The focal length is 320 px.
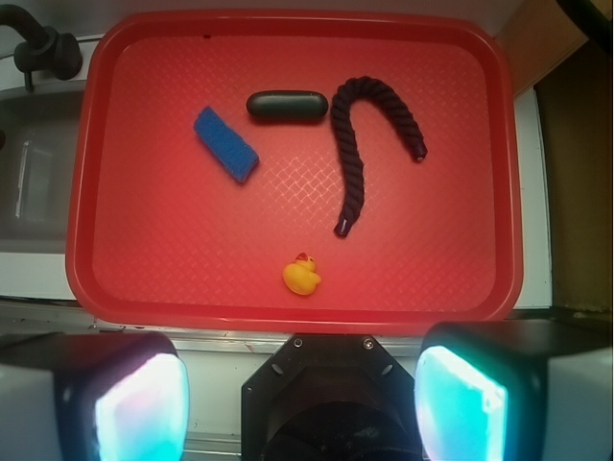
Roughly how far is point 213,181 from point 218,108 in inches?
2.83

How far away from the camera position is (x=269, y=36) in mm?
303

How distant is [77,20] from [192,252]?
274 mm

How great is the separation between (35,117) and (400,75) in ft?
1.235

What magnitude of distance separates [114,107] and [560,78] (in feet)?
1.403

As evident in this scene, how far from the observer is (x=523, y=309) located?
27.8 centimetres

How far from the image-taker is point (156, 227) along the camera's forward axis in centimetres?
29.0

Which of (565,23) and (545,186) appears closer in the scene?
(565,23)

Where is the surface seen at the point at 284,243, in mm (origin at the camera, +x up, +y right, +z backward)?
(-7, -7, -286)

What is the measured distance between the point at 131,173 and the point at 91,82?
0.100m

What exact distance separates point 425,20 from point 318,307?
28.9 centimetres

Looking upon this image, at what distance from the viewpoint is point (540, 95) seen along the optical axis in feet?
0.959

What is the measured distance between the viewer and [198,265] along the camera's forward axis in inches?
11.26

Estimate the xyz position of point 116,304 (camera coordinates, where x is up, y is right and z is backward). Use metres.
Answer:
(-0.063, -0.158, -0.278)

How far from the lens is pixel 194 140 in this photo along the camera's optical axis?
11.64 inches

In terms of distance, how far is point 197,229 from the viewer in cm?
28.9

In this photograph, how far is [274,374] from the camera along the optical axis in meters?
0.253

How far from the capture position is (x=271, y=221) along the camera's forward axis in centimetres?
28.7

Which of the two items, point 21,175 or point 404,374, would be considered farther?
point 21,175

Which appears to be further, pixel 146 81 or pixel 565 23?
pixel 146 81

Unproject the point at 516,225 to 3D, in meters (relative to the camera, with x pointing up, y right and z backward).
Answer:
(0.009, 0.197, -0.267)
